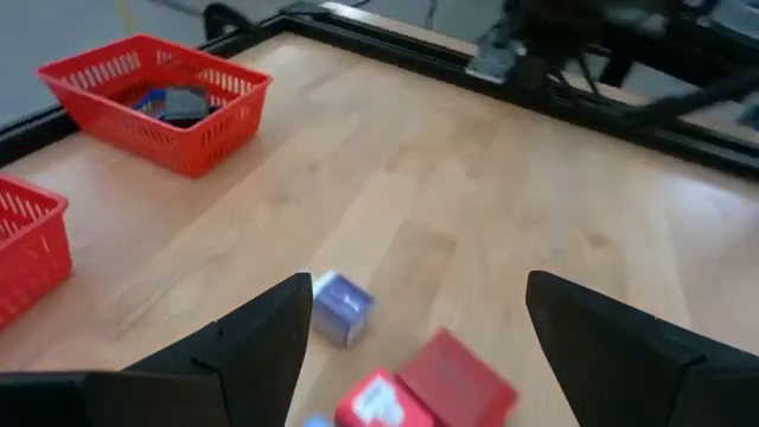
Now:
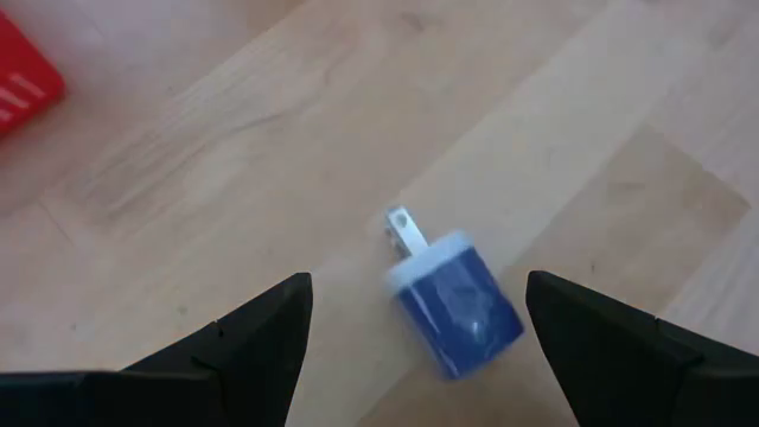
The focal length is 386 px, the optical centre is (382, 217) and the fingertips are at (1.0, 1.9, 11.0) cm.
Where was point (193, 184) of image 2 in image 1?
[174, 303]
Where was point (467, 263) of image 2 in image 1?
[340, 279]
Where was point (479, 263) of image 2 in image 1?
[345, 279]
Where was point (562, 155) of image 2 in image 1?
[371, 241]
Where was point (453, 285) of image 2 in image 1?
[337, 288]
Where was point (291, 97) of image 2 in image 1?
[223, 246]
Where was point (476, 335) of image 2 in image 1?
[353, 306]
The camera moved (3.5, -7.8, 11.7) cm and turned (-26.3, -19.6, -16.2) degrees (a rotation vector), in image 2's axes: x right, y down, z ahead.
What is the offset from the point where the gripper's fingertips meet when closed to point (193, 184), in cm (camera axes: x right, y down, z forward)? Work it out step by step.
Match in image 1: (174, 303)
Lens distortion: small
With the camera's turn undone = (174, 303) rotated by (26.3, 19.6, 16.2) degrees = (330, 84)
Shift in x = 330 - 193 = 137 px
Pixels from centre = 330 - 382 = -52 px
Depth = (focal length * move right - pixels from centre * move ahead) / shift = (386 * 3.5 - (-52) * 11.7) / 137 = (1351 - (-608.4)) / 137 = 1959.4 / 137 = 14.3 cm
Right of the camera = (x - centre x) * depth / focal length = (193 - 382) * 14.3 / 386 = -7.0 cm
Down from the camera = (y - centre y) * depth / focal length = (184 - 217) * 14.3 / 386 = -1.2 cm
Offset = (right, down, depth) - fingertips = (-7.0, -1.2, 14.3) - (1.0, 1.9, 11.0) = (-8.0, -3.1, 3.3) cm
Would the fingertips close on that exact spot? no
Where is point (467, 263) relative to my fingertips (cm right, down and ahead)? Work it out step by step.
Match in image 1: (340, 279)
Lens distortion: small
With the camera's turn undone = (340, 279) rotated by (26.3, 19.6, 16.2) degrees = (485, 102)
Shift in y = 102 - 263 = -161 px
Pixels from centre = 102 - 217 = -115 px
Depth = (focal length * move down - pixels from centre * move ahead) / shift = (386 * (-7.8) - (-115) * 11.7) / (-161) = (-3010.8 - (-1345.5)) / (-161) = -1665.3 / (-161) = 10.3 cm
Right of the camera = (x - centre x) * depth / focal length = (467 - 382) * 10.3 / 386 = 2.3 cm
Down from the camera = (y - centre y) * depth / focal length = (263 - 217) * 10.3 / 386 = 1.2 cm
Offset = (right, down, depth) - fingertips = (2.3, 1.2, 10.3) - (1.0, 1.9, 11.0) = (1.3, -0.7, -0.7) cm
Would the fingertips close on that exact spot? yes
